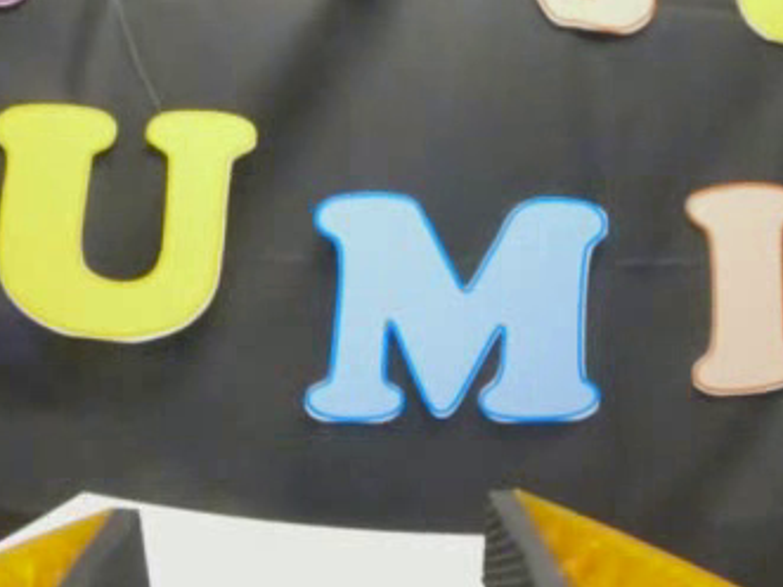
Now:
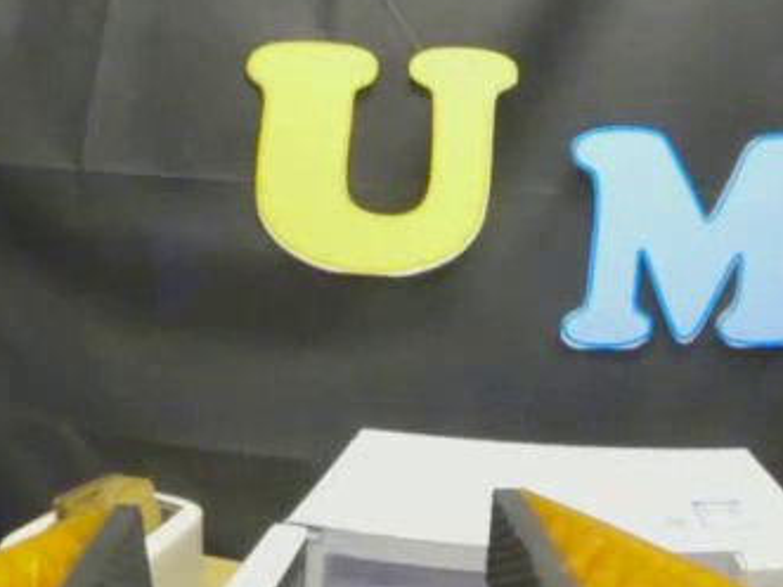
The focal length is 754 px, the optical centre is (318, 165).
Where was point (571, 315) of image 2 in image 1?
[315, 387]
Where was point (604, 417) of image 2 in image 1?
[354, 493]
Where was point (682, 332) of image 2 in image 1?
[439, 406]
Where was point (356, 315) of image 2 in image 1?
[98, 378]
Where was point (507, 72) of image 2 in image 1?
[245, 135]
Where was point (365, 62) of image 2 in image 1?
[104, 126]
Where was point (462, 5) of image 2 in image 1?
[211, 65]
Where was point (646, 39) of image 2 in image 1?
[409, 97]
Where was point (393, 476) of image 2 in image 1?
hidden
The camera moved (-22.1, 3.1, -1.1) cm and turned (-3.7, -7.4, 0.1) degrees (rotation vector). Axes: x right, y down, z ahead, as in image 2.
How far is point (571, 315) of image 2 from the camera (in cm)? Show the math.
Match in image 1: (315, 387)
Lens distortion: too large to triangulate
Estimated depth ≈ 90.7 cm
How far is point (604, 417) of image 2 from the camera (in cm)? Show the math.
Match in image 1: (354, 493)
Lens distortion: too large to triangulate
Estimated depth ≈ 88.0 cm
